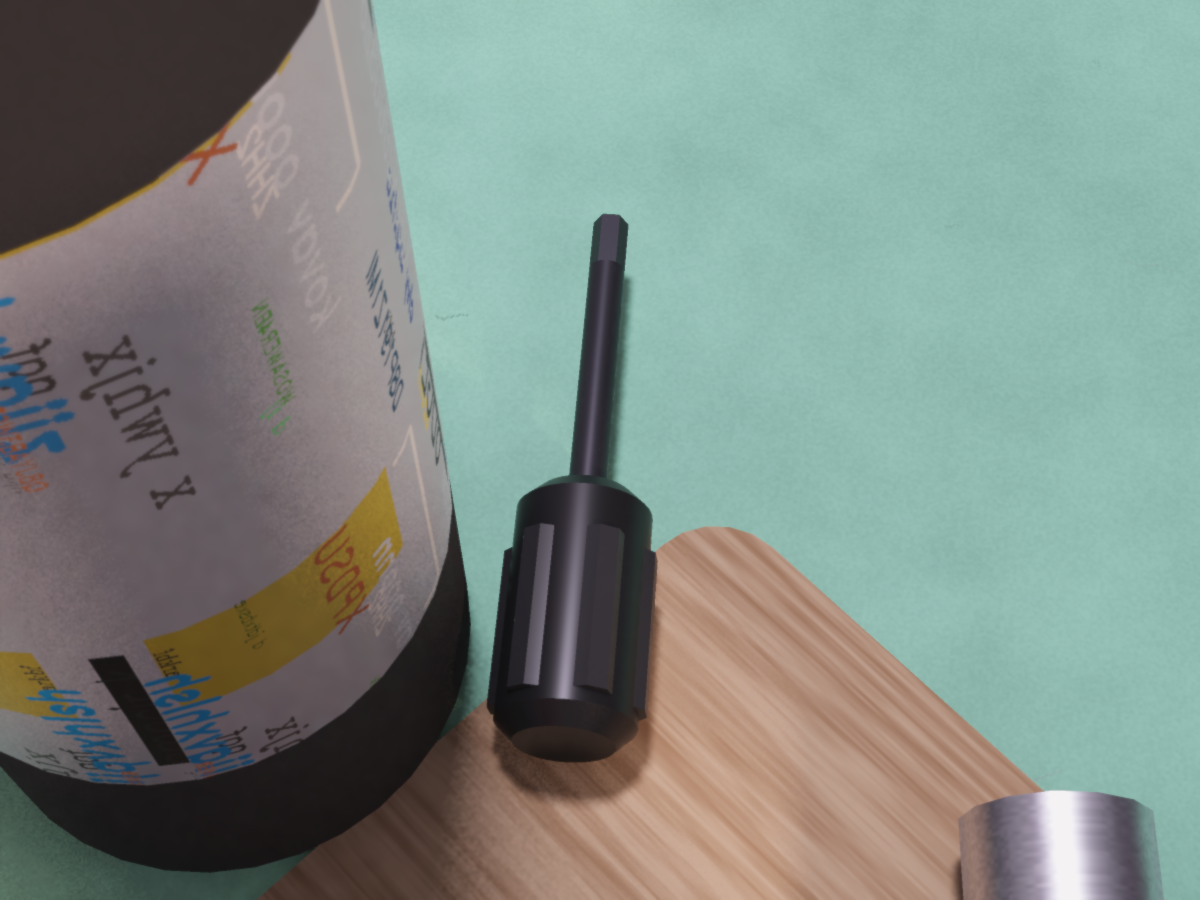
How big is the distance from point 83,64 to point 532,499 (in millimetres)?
153

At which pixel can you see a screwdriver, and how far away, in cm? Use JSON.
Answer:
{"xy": [579, 569], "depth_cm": 25.7}

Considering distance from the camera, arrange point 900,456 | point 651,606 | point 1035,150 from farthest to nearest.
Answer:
1. point 1035,150
2. point 900,456
3. point 651,606

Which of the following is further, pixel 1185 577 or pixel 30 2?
pixel 1185 577

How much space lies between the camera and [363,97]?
157 millimetres

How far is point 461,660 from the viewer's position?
0.879ft

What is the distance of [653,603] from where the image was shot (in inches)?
10.40

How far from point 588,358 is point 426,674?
63mm

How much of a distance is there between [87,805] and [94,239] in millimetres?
124

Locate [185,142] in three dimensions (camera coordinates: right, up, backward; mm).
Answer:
(-31, 23, -131)

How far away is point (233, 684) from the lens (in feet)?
0.666

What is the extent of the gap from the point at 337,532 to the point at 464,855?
0.275 ft

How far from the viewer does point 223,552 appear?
17.8 cm

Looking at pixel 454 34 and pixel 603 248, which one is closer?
pixel 603 248

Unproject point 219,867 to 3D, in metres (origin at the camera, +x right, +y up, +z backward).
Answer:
(-0.055, -0.061, -0.256)

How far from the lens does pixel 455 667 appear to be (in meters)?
0.264

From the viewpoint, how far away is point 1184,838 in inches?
10.28

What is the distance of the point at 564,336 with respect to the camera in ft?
0.999
